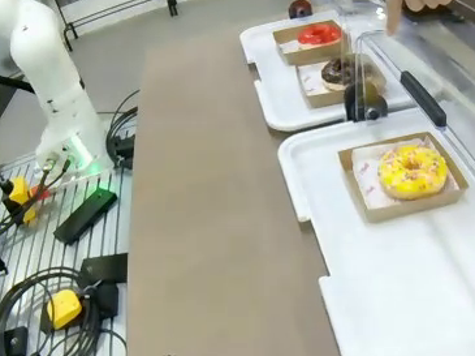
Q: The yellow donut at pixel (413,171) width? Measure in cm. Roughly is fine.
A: It's about 9cm across.
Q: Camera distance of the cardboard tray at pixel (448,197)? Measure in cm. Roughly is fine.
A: 58cm, roughly.
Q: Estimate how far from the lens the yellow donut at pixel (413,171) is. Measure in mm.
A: I'd estimate 607mm.
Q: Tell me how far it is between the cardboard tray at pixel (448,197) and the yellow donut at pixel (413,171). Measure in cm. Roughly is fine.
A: My estimate is 6cm.
